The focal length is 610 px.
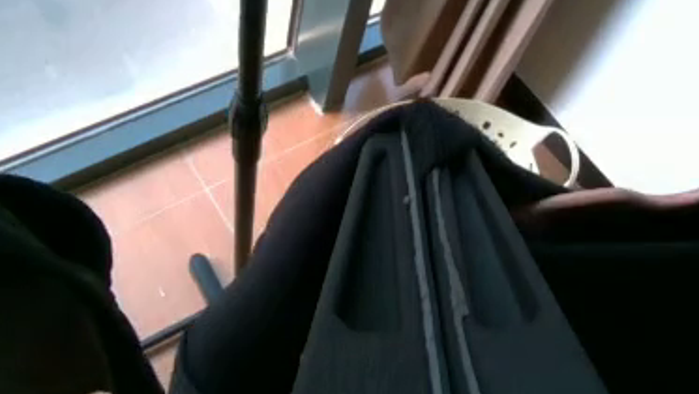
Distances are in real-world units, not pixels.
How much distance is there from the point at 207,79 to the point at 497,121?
28.25 inches

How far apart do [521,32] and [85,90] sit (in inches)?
37.49

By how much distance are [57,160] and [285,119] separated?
1.740 feet

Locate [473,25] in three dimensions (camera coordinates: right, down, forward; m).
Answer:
(0.275, -0.383, 1.326)

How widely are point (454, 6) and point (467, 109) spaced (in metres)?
0.251

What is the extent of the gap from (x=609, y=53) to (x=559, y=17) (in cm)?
15.2

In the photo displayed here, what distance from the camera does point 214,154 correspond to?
146.0cm

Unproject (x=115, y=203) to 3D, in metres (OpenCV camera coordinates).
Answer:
(-0.519, 0.013, 1.360)

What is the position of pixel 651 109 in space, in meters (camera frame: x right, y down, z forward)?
(0.684, -0.198, 1.343)

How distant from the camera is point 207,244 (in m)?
1.344

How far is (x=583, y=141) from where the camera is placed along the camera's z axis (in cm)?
156.3

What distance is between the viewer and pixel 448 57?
4.648 ft

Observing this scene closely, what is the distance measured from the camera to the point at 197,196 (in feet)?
4.593

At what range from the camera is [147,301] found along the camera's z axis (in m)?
1.267

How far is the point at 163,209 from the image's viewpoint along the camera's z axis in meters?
1.372

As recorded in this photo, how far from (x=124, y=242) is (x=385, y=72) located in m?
0.798

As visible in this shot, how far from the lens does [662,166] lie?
1391mm

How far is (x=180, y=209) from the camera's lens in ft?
4.521
